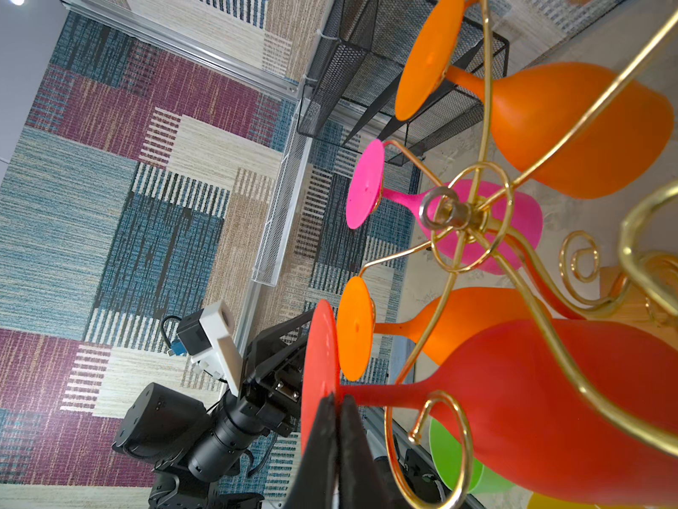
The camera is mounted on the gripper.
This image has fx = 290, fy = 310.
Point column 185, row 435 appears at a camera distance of 29.9 cm.
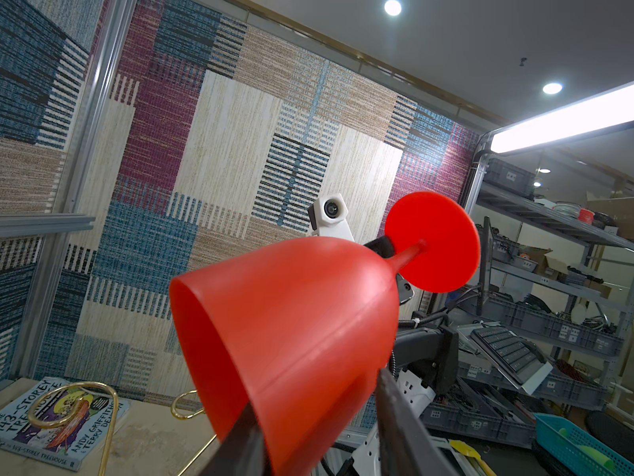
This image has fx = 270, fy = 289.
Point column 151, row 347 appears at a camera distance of 73.8 cm.
